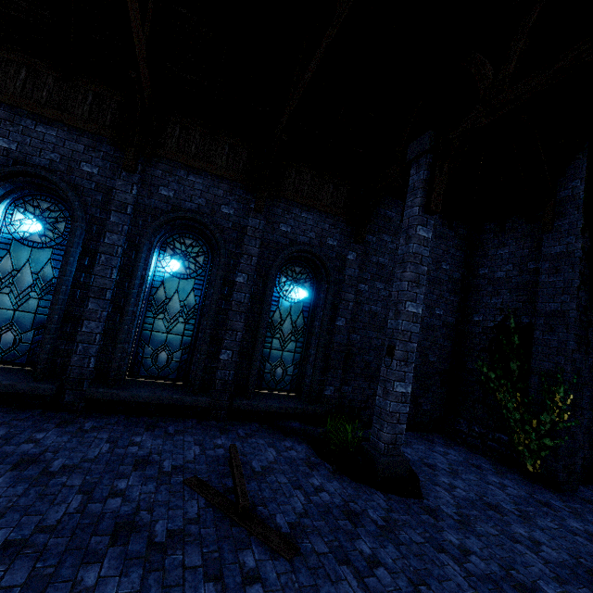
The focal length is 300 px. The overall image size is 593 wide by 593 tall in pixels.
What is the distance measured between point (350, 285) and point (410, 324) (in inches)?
114

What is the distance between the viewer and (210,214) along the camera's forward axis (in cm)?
731

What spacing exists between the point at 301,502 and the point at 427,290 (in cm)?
747

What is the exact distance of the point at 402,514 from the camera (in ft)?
15.2

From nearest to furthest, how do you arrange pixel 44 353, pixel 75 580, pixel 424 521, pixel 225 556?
1. pixel 75 580
2. pixel 225 556
3. pixel 424 521
4. pixel 44 353

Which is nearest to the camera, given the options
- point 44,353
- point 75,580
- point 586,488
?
point 75,580

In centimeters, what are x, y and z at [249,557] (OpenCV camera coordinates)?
(-52, 288, 328)

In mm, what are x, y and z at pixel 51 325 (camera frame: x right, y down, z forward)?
(-4869, 580, 5891)

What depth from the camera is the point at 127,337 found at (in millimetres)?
6543

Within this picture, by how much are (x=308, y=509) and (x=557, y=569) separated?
11.2ft

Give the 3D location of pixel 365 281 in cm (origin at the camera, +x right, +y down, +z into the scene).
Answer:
(206, -46, 885)

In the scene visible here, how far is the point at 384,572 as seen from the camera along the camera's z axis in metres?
3.42

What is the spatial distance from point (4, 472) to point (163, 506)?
2197mm

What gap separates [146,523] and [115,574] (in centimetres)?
72

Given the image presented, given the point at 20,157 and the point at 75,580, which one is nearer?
the point at 75,580

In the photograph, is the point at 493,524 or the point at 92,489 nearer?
the point at 92,489

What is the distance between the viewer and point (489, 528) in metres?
4.70

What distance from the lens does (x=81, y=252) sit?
6336 millimetres

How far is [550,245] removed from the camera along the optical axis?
25.5 ft

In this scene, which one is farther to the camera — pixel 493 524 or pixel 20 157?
pixel 20 157

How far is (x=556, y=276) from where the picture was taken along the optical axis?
750 centimetres

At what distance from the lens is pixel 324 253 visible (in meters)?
8.39

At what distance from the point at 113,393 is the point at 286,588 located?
4.96m
